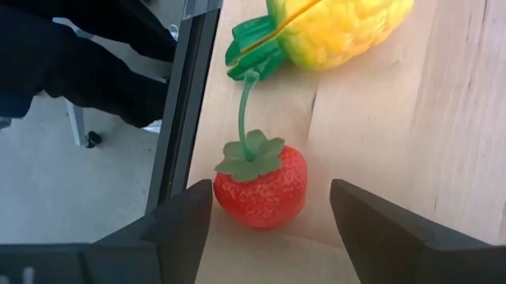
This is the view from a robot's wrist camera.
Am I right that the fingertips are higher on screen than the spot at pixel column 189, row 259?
Yes.
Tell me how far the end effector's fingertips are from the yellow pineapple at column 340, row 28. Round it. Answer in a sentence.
Distance from the claw tips to the yellow pineapple at column 340, row 28 is estimated at 7 centimeters.
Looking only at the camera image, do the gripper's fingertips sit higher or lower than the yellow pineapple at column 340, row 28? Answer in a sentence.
The gripper's fingertips are lower in the camera image.
